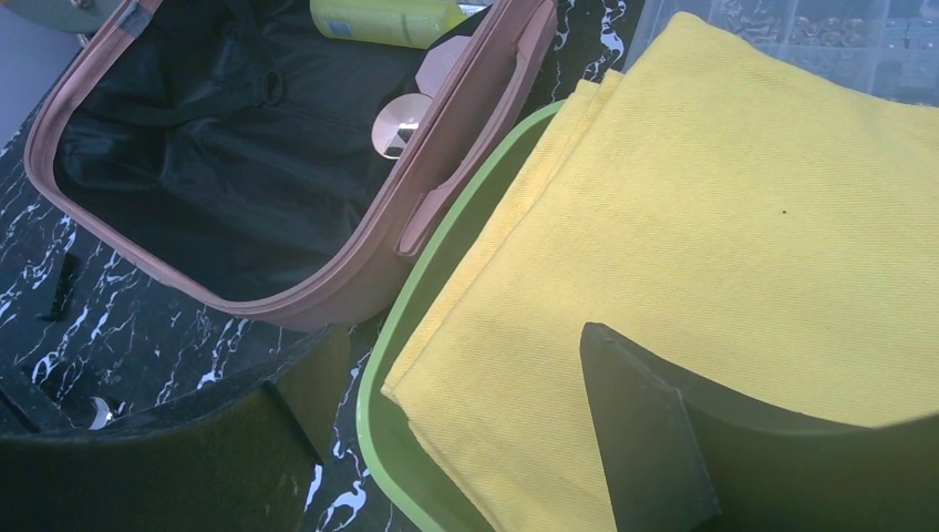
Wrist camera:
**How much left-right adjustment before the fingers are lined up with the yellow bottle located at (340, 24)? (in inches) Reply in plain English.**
For the fingers to line up with the yellow bottle, the hand should shift 4.7 inches to the left.

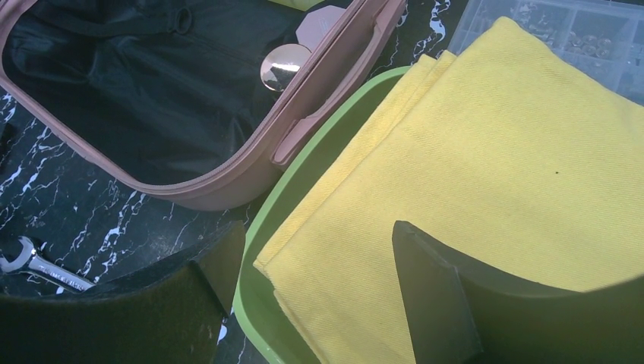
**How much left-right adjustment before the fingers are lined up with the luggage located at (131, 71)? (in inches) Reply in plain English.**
For the fingers to line up with the luggage located at (131, 71), the hand should shift 10.3 inches to the left.

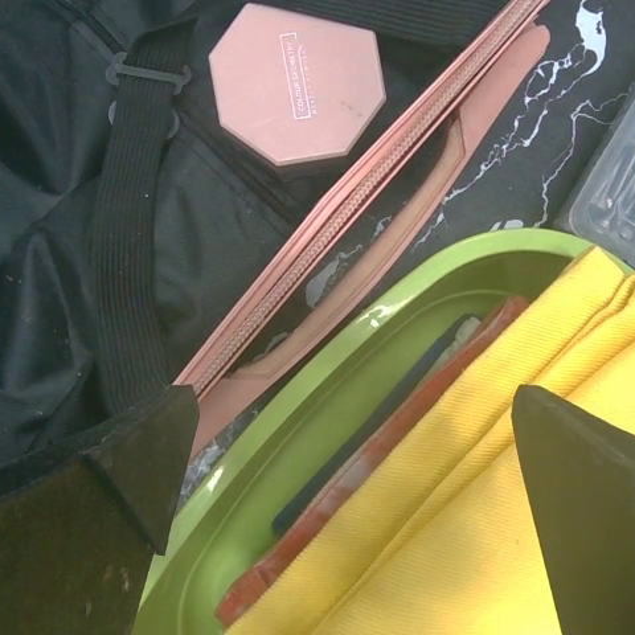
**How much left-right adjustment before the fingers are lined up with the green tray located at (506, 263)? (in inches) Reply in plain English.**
For the fingers to line up with the green tray, the hand should shift 2.3 inches to the right.

